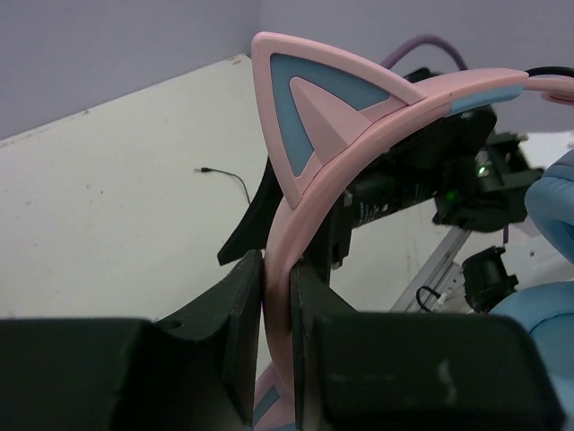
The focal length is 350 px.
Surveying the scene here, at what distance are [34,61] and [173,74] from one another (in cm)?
29.5

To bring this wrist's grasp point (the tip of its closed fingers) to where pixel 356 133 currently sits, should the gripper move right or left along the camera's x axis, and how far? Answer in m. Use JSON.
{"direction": "right", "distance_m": 0.027}

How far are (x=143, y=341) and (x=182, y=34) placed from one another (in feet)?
2.864

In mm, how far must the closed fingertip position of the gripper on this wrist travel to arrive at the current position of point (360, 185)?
145

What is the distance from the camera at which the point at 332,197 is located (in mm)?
114

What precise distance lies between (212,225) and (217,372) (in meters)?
0.558

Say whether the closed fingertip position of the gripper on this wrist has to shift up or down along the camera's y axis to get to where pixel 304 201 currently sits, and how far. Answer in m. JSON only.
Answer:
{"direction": "up", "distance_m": 0.022}

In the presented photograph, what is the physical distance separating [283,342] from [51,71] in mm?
710

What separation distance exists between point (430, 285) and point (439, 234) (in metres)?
0.134

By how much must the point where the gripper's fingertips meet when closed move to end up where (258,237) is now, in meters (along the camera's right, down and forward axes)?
(-0.021, -0.001, 0.163)

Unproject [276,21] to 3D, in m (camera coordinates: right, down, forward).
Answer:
(-0.033, -0.507, 0.891)

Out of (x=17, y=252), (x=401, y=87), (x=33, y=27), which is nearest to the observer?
(x=401, y=87)

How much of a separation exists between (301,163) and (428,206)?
0.697m

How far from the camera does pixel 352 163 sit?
0.109 m

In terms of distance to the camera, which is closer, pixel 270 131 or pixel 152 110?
pixel 270 131

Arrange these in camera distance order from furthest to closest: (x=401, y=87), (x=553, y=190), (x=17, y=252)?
(x=17, y=252)
(x=553, y=190)
(x=401, y=87)

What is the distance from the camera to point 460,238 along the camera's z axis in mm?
695

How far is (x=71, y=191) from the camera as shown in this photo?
58.8cm

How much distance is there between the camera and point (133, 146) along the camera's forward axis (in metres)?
0.675

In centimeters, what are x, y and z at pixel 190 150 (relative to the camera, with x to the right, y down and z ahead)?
(-19.8, -13.9, 70.0)

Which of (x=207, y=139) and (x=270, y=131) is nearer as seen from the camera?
(x=270, y=131)

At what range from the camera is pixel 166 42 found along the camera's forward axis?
753 mm

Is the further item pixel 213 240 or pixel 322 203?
pixel 213 240

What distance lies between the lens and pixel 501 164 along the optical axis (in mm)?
301

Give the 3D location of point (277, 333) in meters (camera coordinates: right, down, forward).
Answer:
(-0.004, 0.043, 0.133)

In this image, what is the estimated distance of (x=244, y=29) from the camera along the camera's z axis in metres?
0.899

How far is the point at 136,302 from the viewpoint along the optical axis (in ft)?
1.649
